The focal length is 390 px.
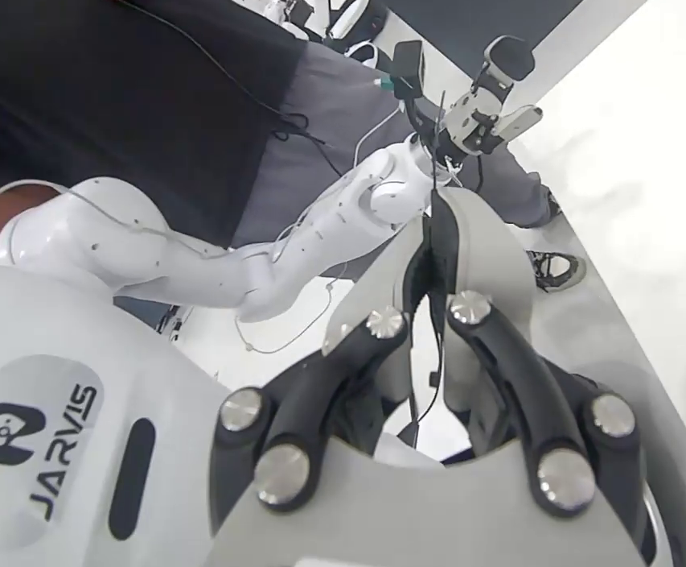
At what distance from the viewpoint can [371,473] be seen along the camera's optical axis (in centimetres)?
6.7

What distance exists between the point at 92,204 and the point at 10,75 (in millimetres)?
300

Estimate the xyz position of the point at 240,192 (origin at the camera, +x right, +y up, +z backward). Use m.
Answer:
(-0.161, 0.148, -0.651)

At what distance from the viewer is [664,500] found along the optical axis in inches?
26.95

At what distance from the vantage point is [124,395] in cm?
28.8

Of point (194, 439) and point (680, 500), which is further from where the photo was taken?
point (680, 500)

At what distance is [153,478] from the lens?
0.955 feet

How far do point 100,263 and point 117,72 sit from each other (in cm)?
32.2

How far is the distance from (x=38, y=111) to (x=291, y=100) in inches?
14.05

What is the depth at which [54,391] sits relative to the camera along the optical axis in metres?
0.261

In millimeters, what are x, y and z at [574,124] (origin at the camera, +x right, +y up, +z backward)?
(355, 237, -505)

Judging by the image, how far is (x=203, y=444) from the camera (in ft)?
1.083

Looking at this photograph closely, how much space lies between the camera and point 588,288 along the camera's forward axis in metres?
0.930

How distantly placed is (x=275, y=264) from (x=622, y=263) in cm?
48.0

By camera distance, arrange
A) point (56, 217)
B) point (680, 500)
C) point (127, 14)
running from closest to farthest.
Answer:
point (56, 217) < point (127, 14) < point (680, 500)

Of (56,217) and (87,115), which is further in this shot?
(87,115)

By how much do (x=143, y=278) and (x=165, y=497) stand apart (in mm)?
250

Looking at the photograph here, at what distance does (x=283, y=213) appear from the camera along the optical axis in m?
0.680

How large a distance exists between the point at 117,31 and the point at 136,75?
0.067m

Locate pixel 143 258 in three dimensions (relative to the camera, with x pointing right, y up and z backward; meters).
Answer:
(-0.209, 0.027, -0.450)

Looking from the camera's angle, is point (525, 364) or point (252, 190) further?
point (252, 190)

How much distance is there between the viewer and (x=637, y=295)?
0.390 m

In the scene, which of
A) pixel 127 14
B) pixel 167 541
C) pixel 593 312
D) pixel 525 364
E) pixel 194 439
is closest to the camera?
pixel 525 364
